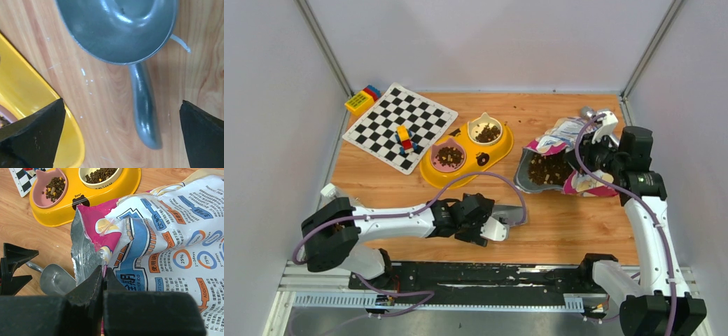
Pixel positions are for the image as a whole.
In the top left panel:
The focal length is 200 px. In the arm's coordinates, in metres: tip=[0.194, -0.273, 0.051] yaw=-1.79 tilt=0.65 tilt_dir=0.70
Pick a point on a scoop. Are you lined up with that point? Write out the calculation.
Scoop: pixel (119, 11)
Where the gripper would land if it went straight down: (137, 91)
Offset right in the picture ≈ -0.021 m
Offset up in the picture ≈ 0.062 m
Picture right, in the arm's axes = (cos(yaw), sin(yaw)) = (cos(-1.79), sin(-1.79)) = (-0.217, -0.976)
Picture up, in the arm's axes = (-sin(yaw), cos(yaw)) = (0.976, -0.217)
Move = offset right × picture right + offset up × picture up = -0.021 × (-0.217, -0.976) + 0.062 × (0.976, -0.217) = (0.065, 0.007) m
Target = tip + move = (0.194, -0.273) + (0.065, 0.007) = (0.259, -0.266) m
Distance to move = √(0.065² + 0.007²) = 0.065 m
Lined up (within 0.02 m)? 0.065 ≥ 0.02, so no
